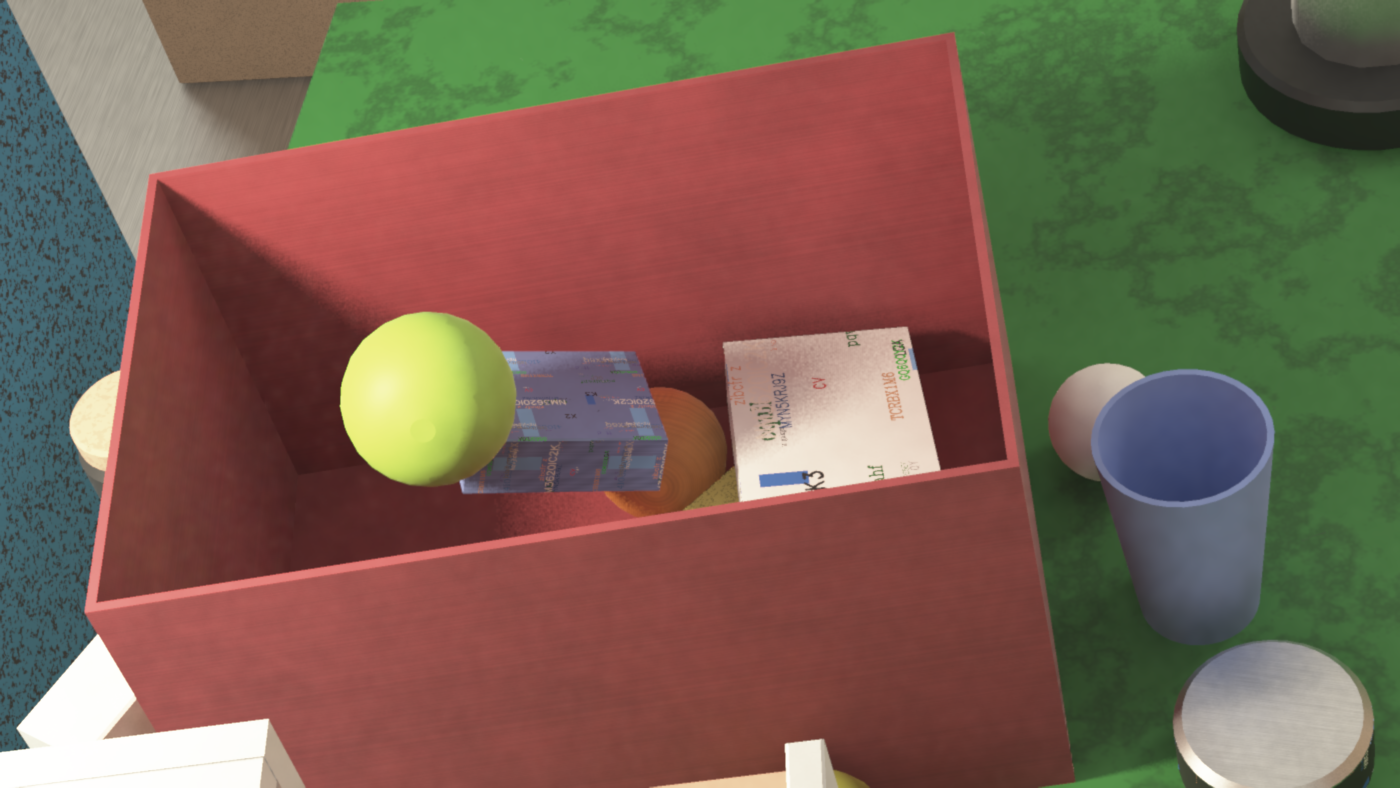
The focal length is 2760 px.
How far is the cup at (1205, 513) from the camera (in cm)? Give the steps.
Real size ≈ 12.8 cm
Opposite edges: (1161, 372), (1242, 629)
Apparent size = sqrt((1242 - 1161)^2 + (629 - 372)^2) = 269 px
Distance from the camera = focal length * real size / apparent size = 2760 * 12.8 / 269 = 131.3 cm
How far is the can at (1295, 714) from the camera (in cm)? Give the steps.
Real size ≈ 8.4 cm
Opposite edges: (1174, 714), (1372, 714)
Apparent size = 1372 - 1174 = 198 px
Distance from the camera = focal length * real size / apparent size = 2760 * 8.4 / 198 = 117.1 cm
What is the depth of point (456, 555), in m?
1.097
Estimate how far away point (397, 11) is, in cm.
169.5
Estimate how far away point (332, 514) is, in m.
1.423
